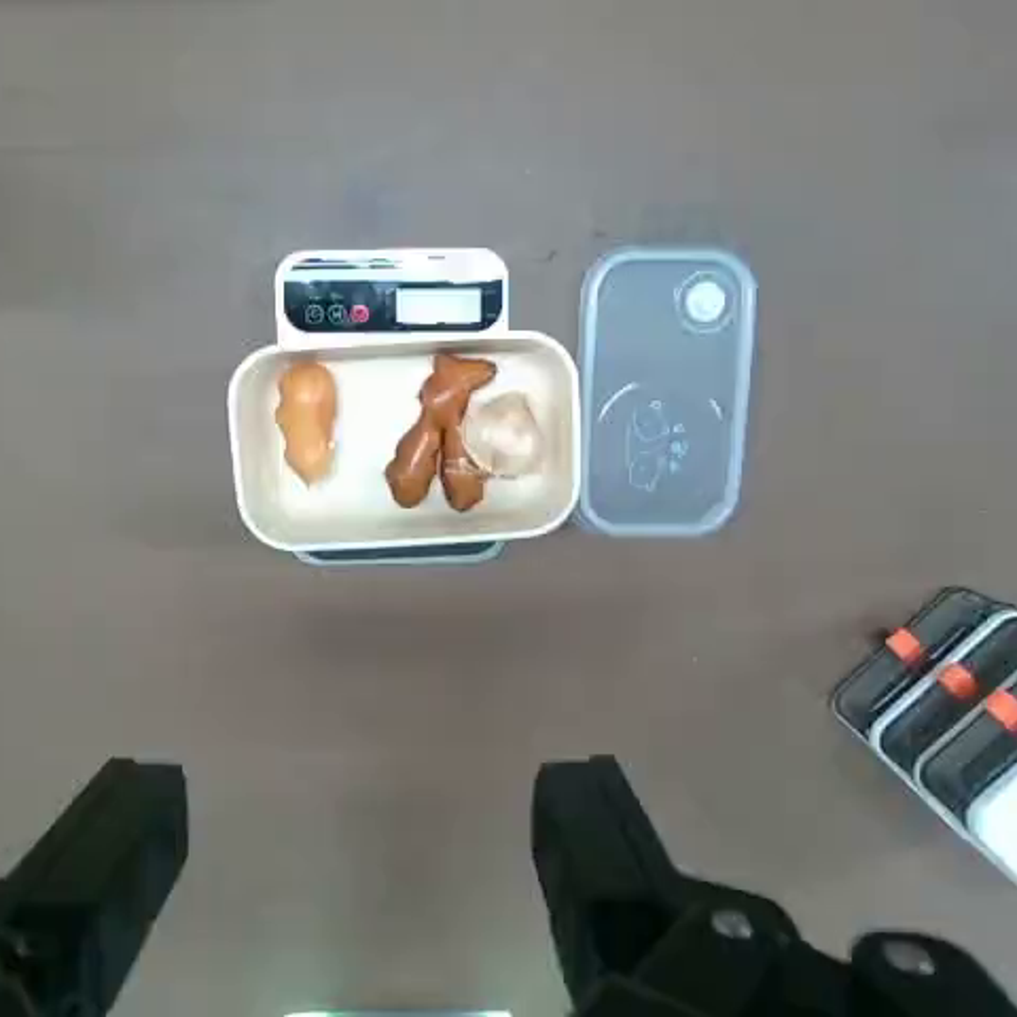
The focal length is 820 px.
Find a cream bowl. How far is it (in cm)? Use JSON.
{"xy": [251, 456], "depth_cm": 48.6}
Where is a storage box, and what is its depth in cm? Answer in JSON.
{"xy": [986, 719], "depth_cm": 48.9}
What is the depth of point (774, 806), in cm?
62.5
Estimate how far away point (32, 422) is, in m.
0.554
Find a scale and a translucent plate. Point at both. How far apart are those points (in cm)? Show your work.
Scale: pixel (393, 295), depth ≈ 52.4 cm
Translucent plate: pixel (666, 393), depth ≈ 55.5 cm
Difference in the image plane ≈ 19.3 cm
Depth difference = 55.5 − 52.4 = 3.1 cm
Distance = √(difference in the image plane² + depth difference²) = √(19.3² + 3.1²) = 19.5 cm
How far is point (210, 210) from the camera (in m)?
0.526
